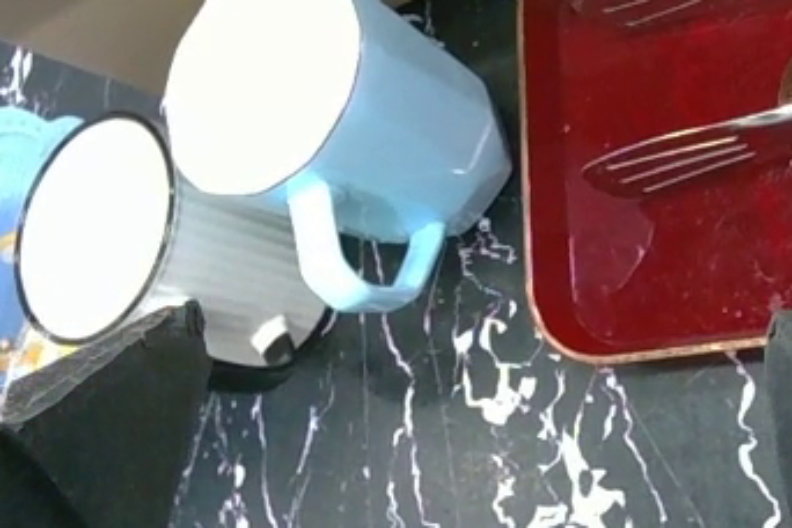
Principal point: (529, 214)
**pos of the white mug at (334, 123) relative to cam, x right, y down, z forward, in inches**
(-2.3, -1.1, 11.7)

